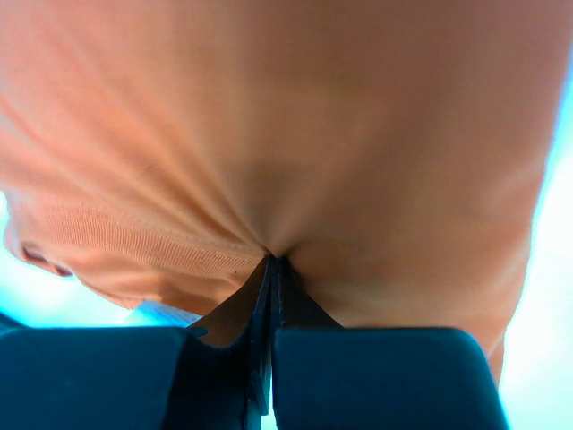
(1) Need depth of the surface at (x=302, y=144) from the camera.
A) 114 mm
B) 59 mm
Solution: A) 114 mm
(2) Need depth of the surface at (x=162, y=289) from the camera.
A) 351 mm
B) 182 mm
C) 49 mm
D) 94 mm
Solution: B) 182 mm
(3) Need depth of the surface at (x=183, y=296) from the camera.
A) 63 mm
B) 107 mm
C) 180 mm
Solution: C) 180 mm
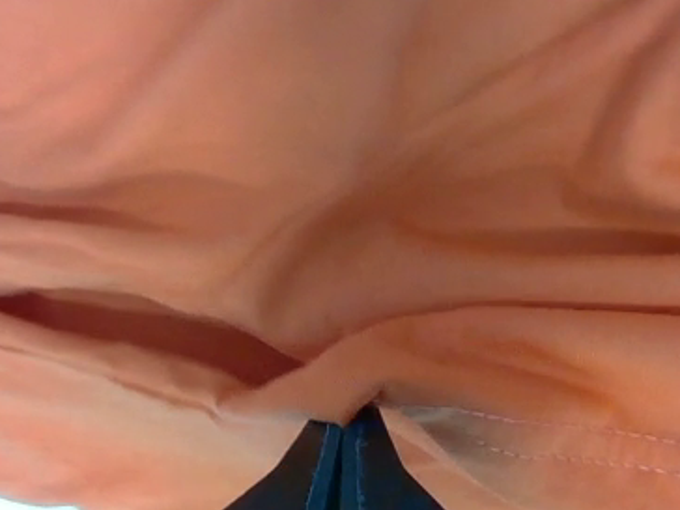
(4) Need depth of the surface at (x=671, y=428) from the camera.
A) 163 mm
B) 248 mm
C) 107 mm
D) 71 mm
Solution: A) 163 mm
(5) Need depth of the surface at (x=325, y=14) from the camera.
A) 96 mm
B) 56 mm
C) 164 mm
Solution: C) 164 mm
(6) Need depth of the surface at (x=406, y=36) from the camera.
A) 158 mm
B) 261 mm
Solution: A) 158 mm
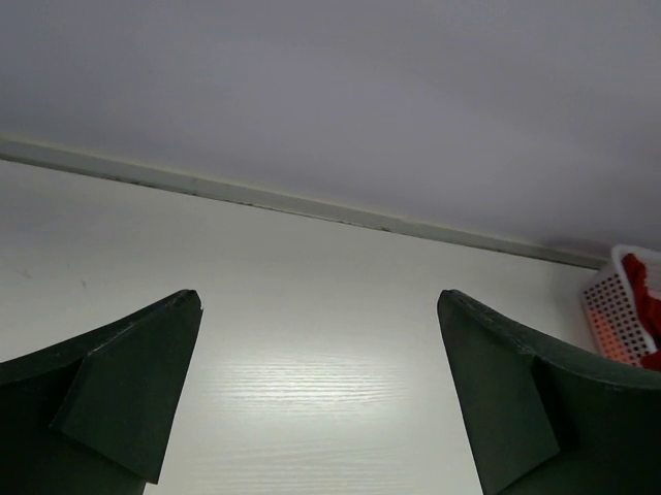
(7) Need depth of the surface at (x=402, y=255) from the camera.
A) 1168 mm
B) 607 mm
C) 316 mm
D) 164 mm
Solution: B) 607 mm
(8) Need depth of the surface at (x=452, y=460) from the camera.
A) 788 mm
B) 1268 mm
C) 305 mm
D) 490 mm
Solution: D) 490 mm
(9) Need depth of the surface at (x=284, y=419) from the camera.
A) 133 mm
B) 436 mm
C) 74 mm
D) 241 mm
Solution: B) 436 mm
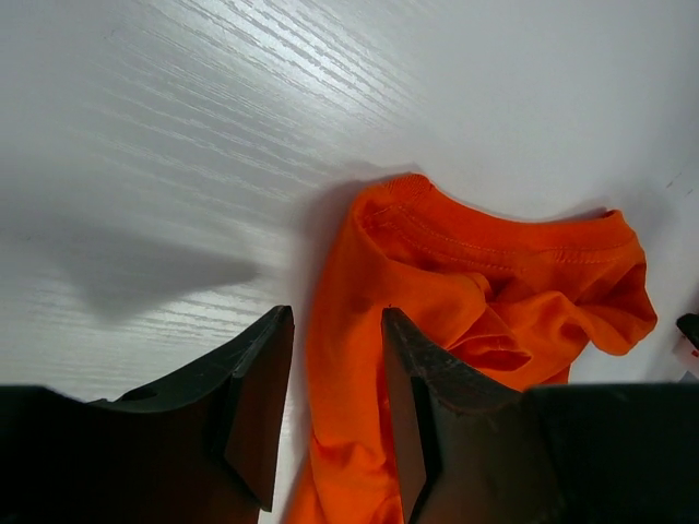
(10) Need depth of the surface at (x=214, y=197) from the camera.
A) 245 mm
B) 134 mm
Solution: B) 134 mm
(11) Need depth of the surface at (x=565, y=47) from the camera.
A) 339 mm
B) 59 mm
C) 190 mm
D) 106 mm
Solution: C) 190 mm
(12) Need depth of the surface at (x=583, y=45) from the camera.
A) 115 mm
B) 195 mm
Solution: B) 195 mm
